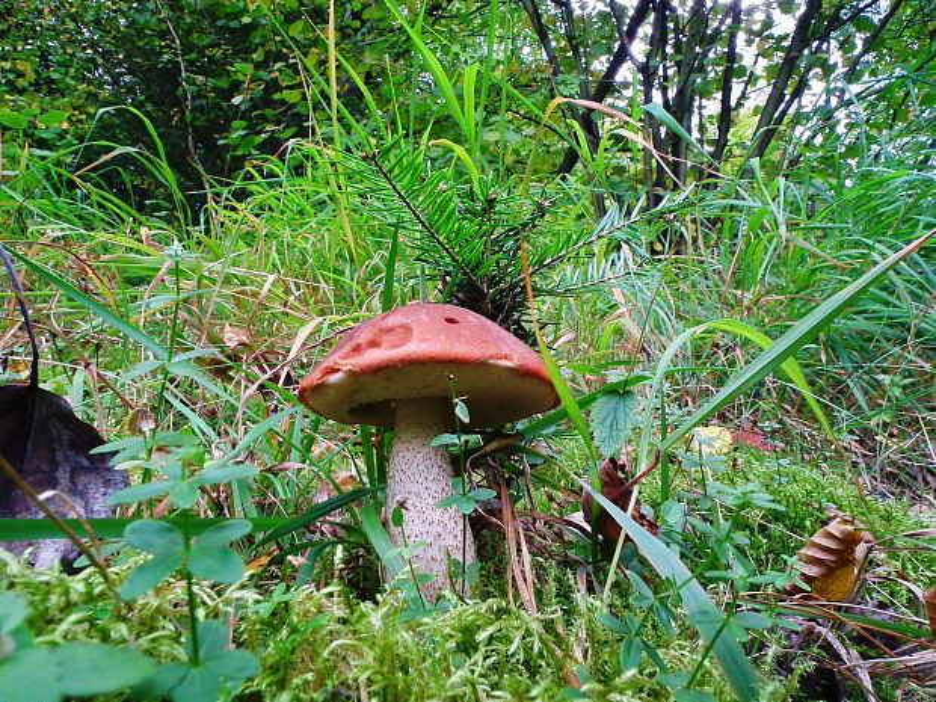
End to end, the white mushroom stem at (426, 491) spans about 10.5 cm.
The breadth of the green grass blade at (793, 341) is about 0.8 cm.
The curled dry leaf at (834, 560) is approximately 3.4 cm in width.
The span of the white mushroom stem at (426, 491) from edge to edge is 3.4 cm.
